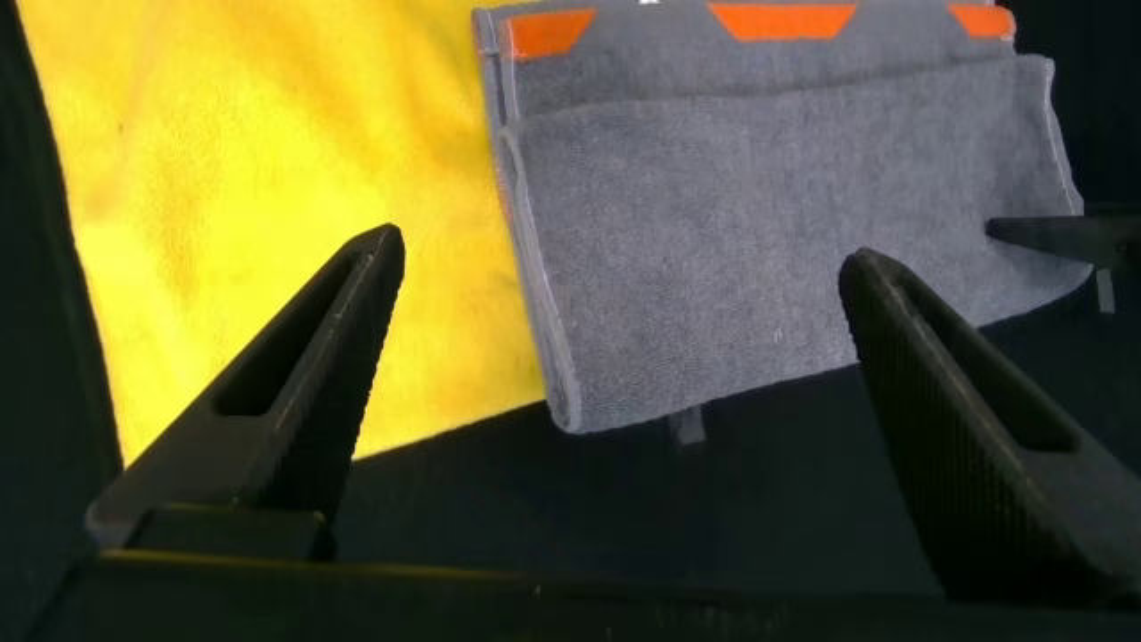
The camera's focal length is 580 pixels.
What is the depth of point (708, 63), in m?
0.280
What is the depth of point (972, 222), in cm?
32.8
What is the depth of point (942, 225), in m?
0.322
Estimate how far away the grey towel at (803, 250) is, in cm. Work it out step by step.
True size ≈ 14.4 cm
Endpoints: (771, 94), (828, 368)
Size in the image = √((828 - 771)² + (368 - 94)²) = 280 px
Distance from the camera = focal length × true size / size in the image = 580 × 14.4 / 280 = 29.8 cm
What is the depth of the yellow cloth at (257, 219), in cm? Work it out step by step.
True size ≈ 16.9 cm
Endpoints: (78, 242), (493, 190)
Size in the image = √((493 - 78)² + (242 - 190)²) = 418 px
Distance from the camera = focal length × true size / size in the image = 580 × 16.9 / 418 = 23.4 cm
